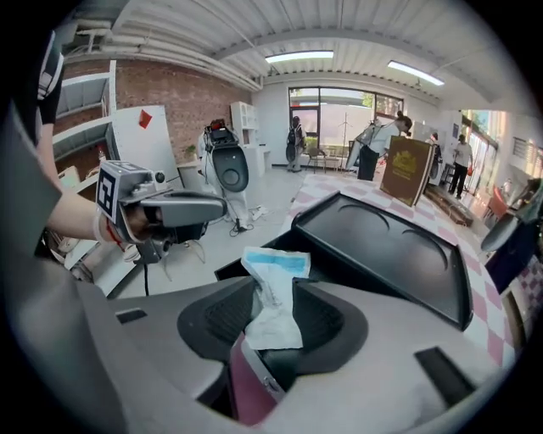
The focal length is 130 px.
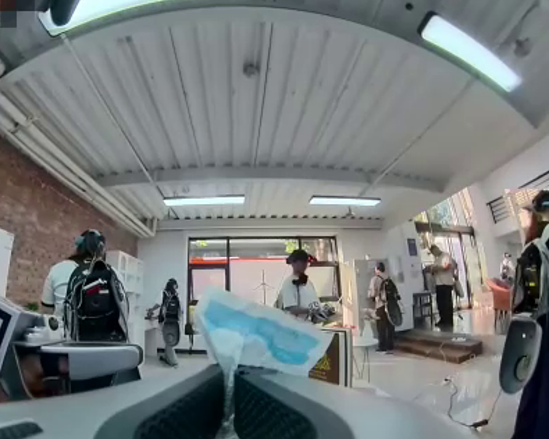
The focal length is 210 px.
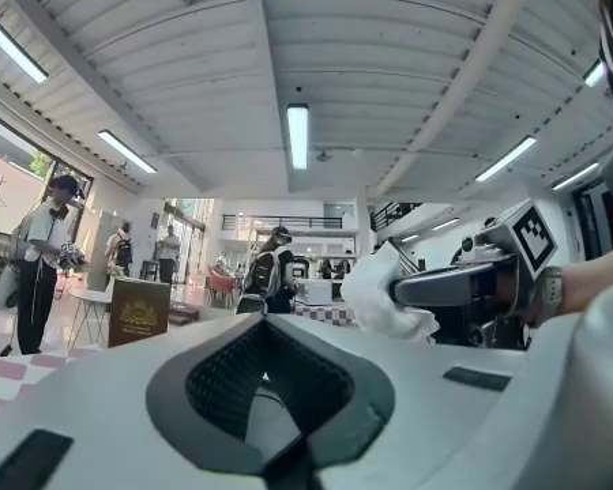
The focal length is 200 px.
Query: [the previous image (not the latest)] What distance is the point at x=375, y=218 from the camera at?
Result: Approx. 5.3 m.
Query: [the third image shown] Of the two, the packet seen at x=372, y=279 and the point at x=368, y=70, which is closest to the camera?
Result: The packet seen at x=372, y=279.
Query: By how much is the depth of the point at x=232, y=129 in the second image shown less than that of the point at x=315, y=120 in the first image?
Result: 1.0 m.
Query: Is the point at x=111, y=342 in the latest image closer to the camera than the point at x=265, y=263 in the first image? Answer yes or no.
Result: No.
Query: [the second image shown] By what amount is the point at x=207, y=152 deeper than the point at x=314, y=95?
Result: Approx. 0.6 m.
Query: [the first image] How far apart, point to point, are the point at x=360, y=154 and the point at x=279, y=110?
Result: Approx. 3.2 m.
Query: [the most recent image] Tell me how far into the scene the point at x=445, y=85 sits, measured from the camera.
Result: Approx. 1.7 m.
